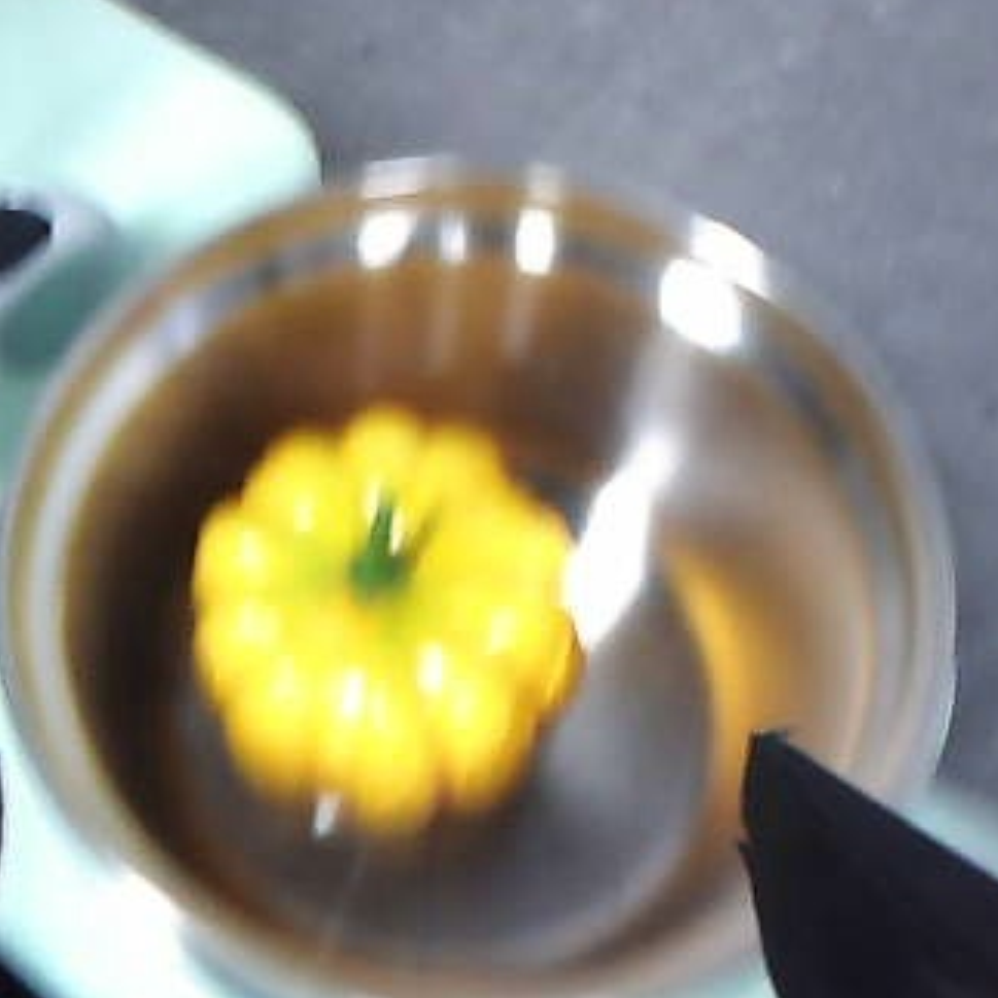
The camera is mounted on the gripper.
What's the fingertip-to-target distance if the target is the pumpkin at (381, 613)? ~0.139m
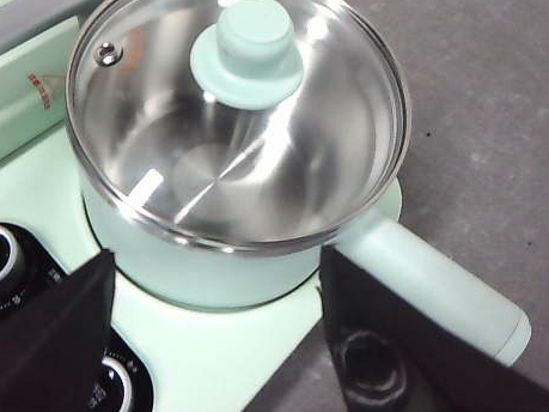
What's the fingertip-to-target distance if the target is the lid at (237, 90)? ~0.110m
